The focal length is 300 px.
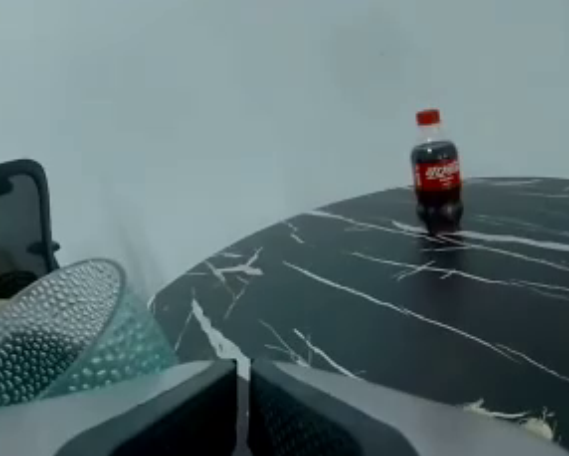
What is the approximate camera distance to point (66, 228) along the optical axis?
3.675ft

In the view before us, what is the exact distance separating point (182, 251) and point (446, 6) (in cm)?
105.2

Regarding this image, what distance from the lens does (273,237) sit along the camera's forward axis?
53.1 cm

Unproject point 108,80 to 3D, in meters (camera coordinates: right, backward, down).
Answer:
(-0.564, -0.808, -0.482)

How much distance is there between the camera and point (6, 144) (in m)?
1.004

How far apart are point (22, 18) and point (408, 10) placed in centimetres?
135.1

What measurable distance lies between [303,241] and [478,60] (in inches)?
23.71

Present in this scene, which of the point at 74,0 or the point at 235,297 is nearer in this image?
the point at 235,297

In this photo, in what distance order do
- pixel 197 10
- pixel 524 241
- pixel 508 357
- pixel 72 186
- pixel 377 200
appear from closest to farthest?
pixel 508 357
pixel 524 241
pixel 377 200
pixel 197 10
pixel 72 186

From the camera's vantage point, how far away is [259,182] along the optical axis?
843mm

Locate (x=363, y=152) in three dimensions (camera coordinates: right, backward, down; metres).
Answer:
(0.202, -0.747, -0.190)

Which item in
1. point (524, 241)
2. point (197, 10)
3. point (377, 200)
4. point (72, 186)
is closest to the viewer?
point (524, 241)

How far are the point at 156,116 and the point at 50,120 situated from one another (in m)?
0.519

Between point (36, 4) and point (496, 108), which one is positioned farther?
point (36, 4)

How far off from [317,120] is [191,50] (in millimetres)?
402

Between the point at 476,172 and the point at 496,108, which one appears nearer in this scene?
the point at 496,108

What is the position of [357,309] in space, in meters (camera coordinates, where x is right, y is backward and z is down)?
(0.074, -0.299, 0.082)

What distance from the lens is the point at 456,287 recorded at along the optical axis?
28.6 cm

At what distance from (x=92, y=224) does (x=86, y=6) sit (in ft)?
2.687

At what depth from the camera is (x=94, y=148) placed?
923 mm

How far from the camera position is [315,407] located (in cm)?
7.5

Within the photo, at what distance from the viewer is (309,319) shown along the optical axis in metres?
0.304

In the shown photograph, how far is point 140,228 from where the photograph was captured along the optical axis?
101.9cm
